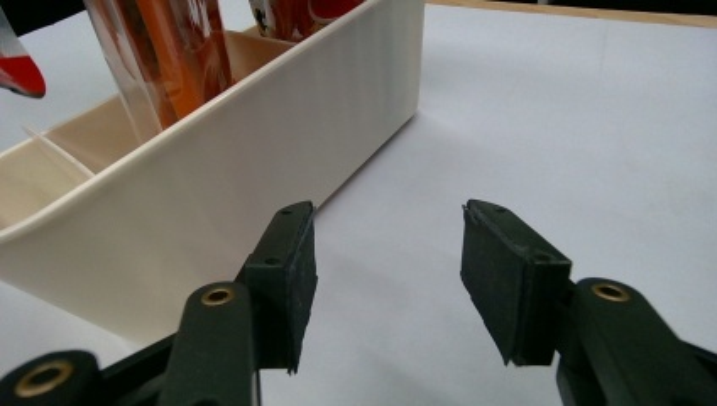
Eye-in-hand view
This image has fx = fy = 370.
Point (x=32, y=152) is 2.0 inches above the tabletop.
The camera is 6.0 inches above the tabletop.
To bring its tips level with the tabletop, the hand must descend 2.5 inches.
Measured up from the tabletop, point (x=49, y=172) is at 1.5 inches.
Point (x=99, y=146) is 1.4 inches above the tabletop.
